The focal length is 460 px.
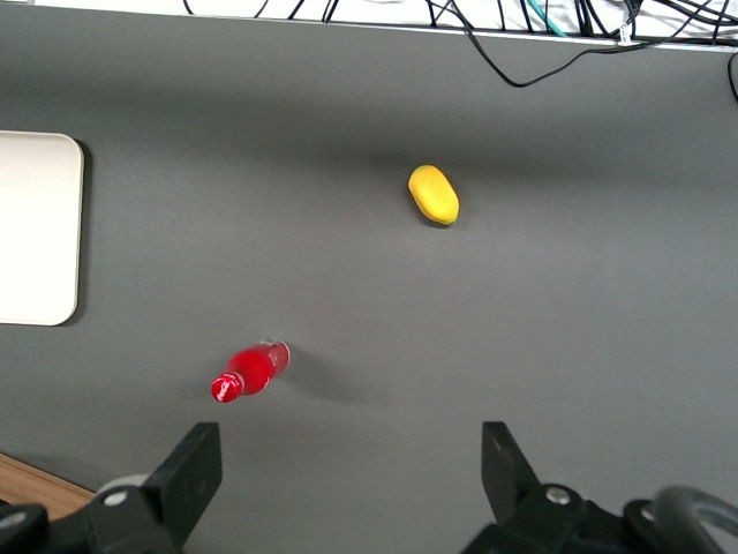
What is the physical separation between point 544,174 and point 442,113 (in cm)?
16.4

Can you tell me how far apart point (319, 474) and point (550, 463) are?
0.33 metres

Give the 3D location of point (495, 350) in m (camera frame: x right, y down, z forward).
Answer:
(0.166, 0.107, 0.637)

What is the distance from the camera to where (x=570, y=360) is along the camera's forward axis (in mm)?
637

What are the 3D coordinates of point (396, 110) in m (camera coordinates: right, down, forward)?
(0.028, -0.225, 0.631)

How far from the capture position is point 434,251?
0.63m

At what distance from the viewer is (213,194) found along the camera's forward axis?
64.1 centimetres

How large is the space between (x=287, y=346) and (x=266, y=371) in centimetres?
9.6

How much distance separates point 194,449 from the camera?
0.400ft

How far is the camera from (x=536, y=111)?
625mm

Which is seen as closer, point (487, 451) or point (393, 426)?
point (487, 451)

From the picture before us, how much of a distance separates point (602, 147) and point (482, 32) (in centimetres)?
22.5

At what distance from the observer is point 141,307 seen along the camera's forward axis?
65.2cm

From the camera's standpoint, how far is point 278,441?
65.4cm

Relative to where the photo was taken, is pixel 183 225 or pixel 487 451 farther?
pixel 183 225

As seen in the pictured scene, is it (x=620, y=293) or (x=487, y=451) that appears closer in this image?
(x=487, y=451)

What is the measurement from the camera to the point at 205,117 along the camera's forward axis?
63.8 centimetres

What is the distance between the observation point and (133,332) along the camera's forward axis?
654mm

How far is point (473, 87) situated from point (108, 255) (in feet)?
1.84

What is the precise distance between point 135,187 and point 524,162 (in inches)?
21.35

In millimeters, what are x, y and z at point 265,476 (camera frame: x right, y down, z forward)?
(-159, 291, 661)
